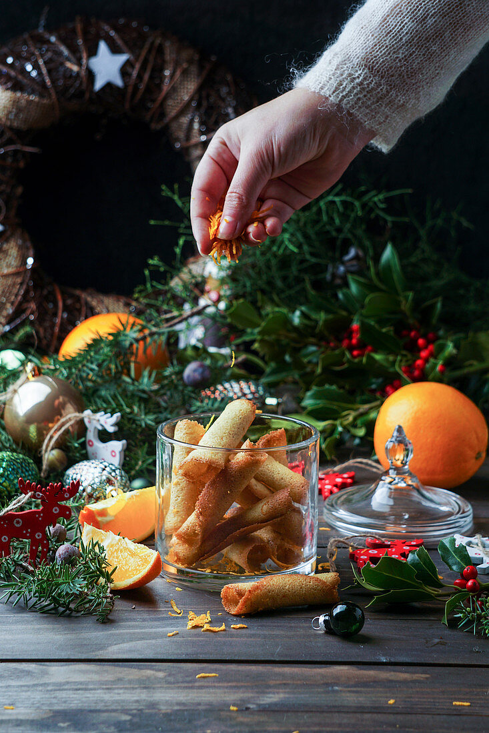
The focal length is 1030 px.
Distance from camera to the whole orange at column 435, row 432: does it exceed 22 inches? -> yes
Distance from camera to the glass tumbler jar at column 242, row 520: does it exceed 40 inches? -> no
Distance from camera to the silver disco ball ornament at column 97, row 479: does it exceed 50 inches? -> no
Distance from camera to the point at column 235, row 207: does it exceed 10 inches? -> yes
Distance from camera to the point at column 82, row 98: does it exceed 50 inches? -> no
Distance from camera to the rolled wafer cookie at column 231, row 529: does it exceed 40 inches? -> no
